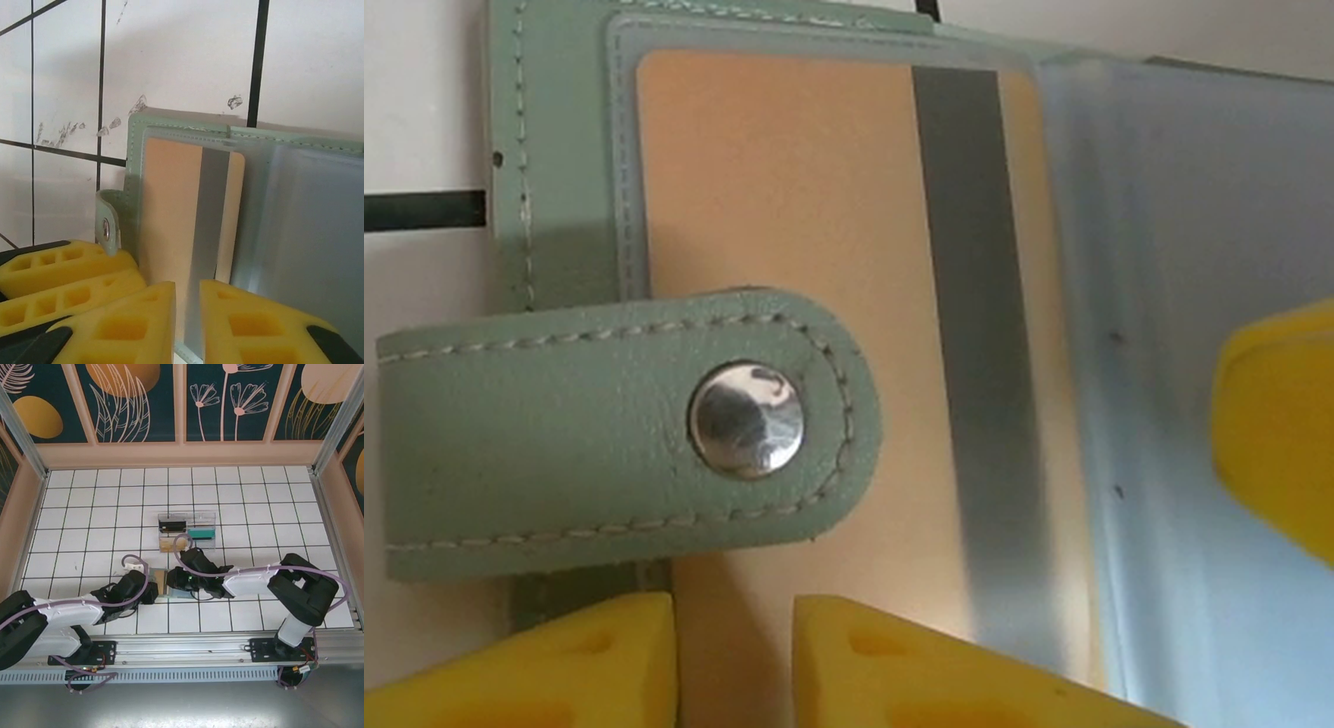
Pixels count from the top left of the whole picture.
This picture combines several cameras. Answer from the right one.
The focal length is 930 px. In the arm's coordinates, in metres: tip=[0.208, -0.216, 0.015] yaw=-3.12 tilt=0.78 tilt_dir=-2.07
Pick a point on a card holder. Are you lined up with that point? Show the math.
Card holder: pixel (562, 435)
Going straight down, the gripper lands at: (722, 634)
Error right in the picture ~ -0.023 m
Error up in the picture ~ 0.018 m
Picture right, in the arm's axes = (cos(yaw), sin(yaw)) = (cos(-3.12), sin(-3.12)) = (-1.000, -0.022)
Picture up, in the arm's axes = (-sin(yaw), cos(yaw)) = (0.022, -1.000)
Move = error right * picture right + error up * picture up = -0.023 * (-1.000, -0.022) + 0.018 * (0.022, -1.000) = (0.023, -0.017) m
New position = tip + move = (0.208, -0.216) + (0.023, -0.017) = (0.231, -0.233) m
Length of the move = sqrt(0.023**2 + (-0.017)**2) = 0.029 m
Lined up (within 0.02 m)? 0.029 >= 0.02, so no
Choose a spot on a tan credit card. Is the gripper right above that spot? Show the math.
Tan credit card: pixel (771, 200)
Going straight down, the gripper lands at: (722, 634)
Error right in the picture ~ 0.005 m
Error up in the picture ~ 0.047 m
Picture right, in the arm's axes = (cos(yaw), sin(yaw)) = (cos(-3.12), sin(-3.12)) = (-1.000, -0.022)
Picture up, in the arm's axes = (-sin(yaw), cos(yaw)) = (0.022, -1.000)
Move = error right * picture right + error up * picture up = 0.005 * (-1.000, -0.022) + 0.047 * (0.022, -1.000) = (-0.004, -0.047) m
New position = tip + move = (0.208, -0.216) + (-0.004, -0.047) = (0.204, -0.263) m
Length of the move = sqrt((-0.004)**2 + (-0.047)**2) = 0.047 m
Lined up (within 0.02 m)? 0.047 >= 0.02, so no
